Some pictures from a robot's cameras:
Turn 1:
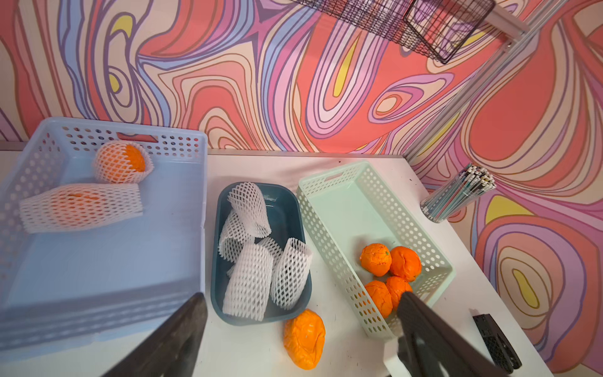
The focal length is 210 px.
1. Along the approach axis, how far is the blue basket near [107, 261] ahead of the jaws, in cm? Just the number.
19.0
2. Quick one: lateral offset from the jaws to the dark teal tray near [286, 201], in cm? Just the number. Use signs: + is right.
-3.7
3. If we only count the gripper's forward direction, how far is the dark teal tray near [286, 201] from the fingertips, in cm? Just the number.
35.0
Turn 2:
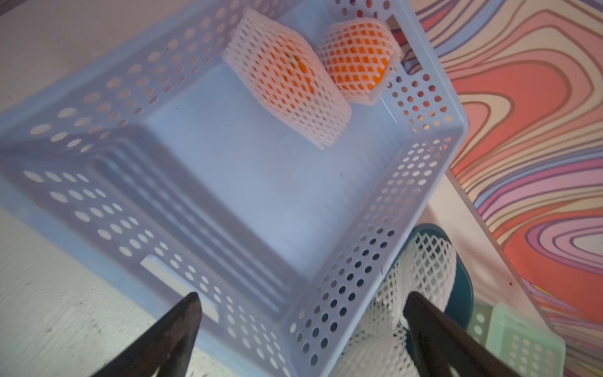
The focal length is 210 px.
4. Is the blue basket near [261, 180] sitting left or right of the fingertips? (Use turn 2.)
left
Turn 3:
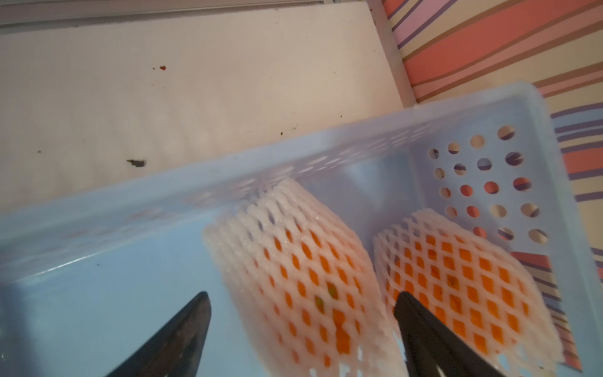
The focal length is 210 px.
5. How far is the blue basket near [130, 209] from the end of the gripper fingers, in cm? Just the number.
7.6
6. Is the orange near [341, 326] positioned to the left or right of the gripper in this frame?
right
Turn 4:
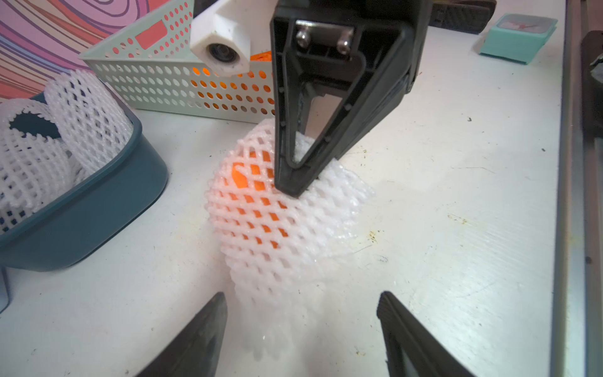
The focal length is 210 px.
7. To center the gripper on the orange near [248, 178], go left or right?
left
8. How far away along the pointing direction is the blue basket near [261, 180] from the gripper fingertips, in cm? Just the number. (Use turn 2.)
14.9
